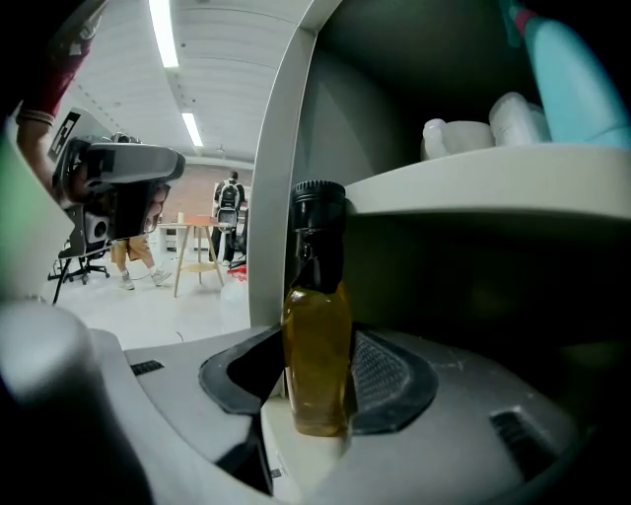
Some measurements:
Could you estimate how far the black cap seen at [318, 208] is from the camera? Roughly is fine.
Roughly 0.08 m.

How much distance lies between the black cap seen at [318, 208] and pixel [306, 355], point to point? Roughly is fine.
My estimate is 0.09 m.

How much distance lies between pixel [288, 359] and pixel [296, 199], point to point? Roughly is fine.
I'd say 0.11 m.

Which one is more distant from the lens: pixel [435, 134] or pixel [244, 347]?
Pixel [435, 134] is the more distant one.

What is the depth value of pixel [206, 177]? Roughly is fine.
I'd say 3.44 m.

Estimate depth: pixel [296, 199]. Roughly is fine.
Its depth is about 0.09 m.

